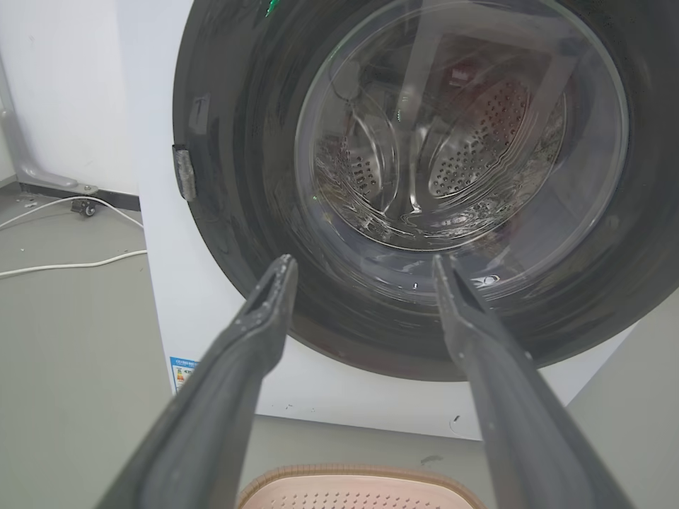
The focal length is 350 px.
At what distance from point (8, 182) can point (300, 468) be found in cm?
113.8

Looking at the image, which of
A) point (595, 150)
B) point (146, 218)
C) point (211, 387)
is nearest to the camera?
point (211, 387)

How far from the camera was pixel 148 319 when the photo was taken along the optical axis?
0.751 m

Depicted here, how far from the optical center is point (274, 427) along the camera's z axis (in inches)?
23.42

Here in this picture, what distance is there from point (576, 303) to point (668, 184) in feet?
0.471

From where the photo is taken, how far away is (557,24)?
0.792ft

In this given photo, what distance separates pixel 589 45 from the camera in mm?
242

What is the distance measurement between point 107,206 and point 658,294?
1276 mm

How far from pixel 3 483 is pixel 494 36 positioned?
31.49 inches

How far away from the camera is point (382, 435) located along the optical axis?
602 millimetres

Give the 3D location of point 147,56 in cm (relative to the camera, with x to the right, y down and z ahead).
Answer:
(-15.8, -16.4, 29.1)

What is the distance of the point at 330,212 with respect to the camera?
1.253ft

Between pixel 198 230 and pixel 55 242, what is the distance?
814mm

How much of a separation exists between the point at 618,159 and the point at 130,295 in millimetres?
902

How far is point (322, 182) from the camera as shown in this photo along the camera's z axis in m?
0.363

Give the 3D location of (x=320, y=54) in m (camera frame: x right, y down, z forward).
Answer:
(-0.015, -0.162, 0.276)

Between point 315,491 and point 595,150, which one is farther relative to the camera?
point 315,491

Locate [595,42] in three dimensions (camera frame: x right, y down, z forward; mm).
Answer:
(195, -163, 236)

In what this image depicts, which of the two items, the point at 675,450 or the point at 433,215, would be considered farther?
the point at 675,450

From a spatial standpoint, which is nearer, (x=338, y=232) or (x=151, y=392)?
(x=338, y=232)

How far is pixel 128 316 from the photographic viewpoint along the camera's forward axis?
0.757 metres

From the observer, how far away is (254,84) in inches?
11.05

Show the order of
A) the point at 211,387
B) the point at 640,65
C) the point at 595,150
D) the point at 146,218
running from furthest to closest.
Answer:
the point at 146,218, the point at 595,150, the point at 640,65, the point at 211,387
